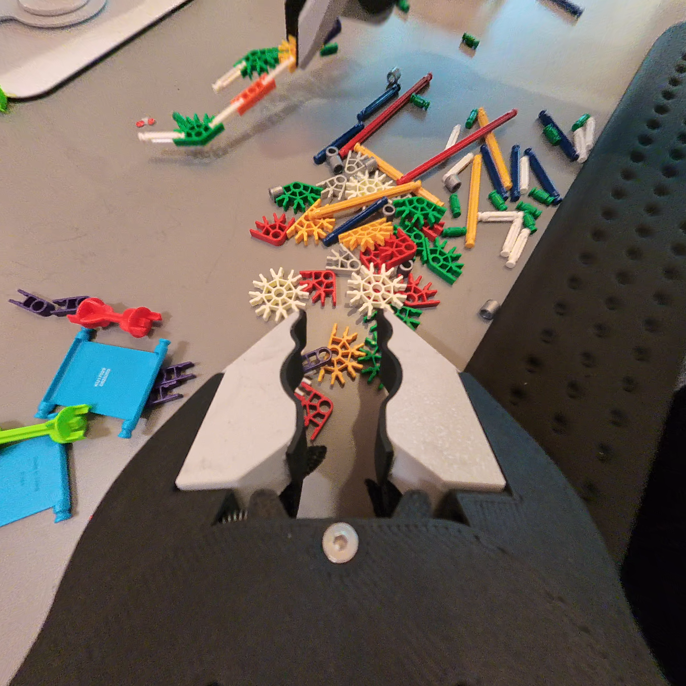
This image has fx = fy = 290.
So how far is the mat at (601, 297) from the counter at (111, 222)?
Around 32.7 cm, point to point.

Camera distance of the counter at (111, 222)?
20.4 cm from the camera.

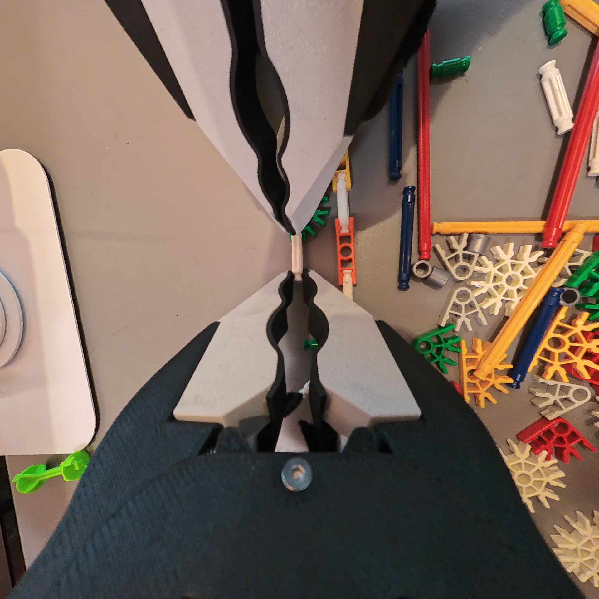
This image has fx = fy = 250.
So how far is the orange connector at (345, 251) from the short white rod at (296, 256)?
Around 2.9 cm, point to point.

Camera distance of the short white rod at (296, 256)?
14.2 cm from the camera.

